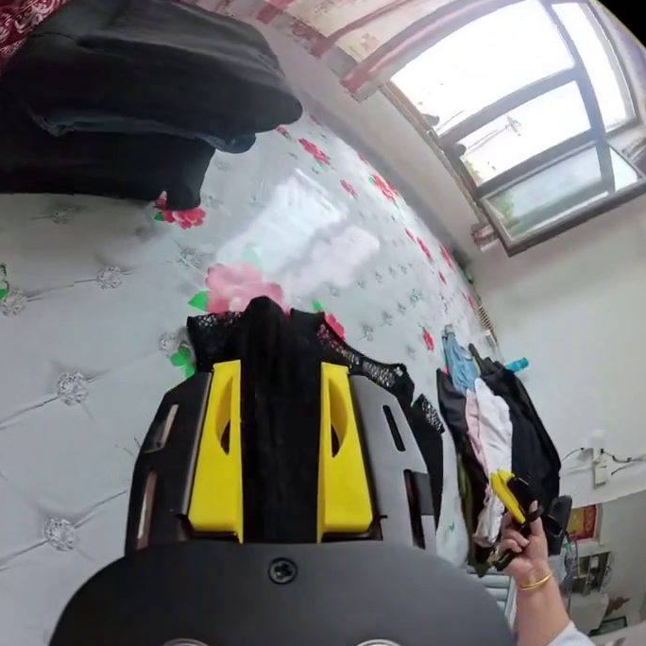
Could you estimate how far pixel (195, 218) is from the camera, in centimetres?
43.9 cm
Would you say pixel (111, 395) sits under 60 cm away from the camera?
yes
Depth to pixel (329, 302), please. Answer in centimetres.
60.8 cm
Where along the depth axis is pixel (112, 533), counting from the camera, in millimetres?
163 mm
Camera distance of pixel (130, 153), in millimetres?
300 mm
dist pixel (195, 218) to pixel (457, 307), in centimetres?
154.7 cm
